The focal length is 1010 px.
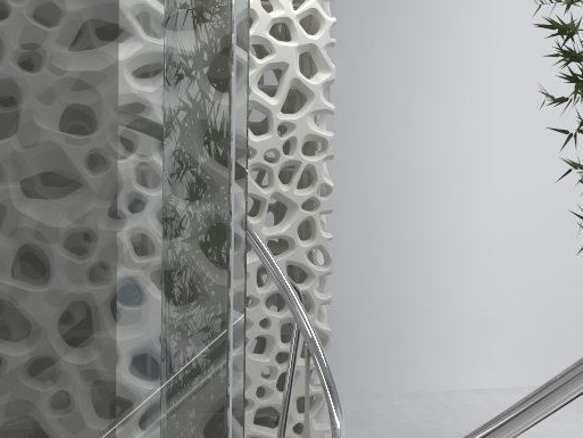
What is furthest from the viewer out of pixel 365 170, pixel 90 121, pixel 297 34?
pixel 365 170

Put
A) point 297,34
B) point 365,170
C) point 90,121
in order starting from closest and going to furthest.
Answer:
point 90,121
point 297,34
point 365,170

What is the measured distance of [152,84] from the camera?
0.96 metres

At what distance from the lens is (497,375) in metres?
8.51

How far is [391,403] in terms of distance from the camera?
7977mm

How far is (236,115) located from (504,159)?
303 inches

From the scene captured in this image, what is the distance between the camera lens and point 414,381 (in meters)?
8.37

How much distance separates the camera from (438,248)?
8.35 metres

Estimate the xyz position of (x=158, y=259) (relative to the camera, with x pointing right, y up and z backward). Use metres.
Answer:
(-0.12, -0.04, -0.97)

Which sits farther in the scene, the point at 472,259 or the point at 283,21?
the point at 472,259

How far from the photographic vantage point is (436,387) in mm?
8412

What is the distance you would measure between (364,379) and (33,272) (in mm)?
7481

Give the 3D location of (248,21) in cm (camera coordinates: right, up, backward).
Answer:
(-4, 19, -97)

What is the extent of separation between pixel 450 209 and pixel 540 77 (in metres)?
1.39

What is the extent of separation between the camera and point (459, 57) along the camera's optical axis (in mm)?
8298

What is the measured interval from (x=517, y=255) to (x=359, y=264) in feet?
4.62

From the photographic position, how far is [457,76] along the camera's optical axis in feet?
27.3

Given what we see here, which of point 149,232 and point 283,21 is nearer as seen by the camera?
point 149,232

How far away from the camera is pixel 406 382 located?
8.35 m

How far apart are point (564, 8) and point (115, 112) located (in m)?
8.11

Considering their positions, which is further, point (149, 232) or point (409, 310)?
point (409, 310)

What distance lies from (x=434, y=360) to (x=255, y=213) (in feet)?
7.92

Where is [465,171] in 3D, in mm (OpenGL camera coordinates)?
(1459, 401, -8364)
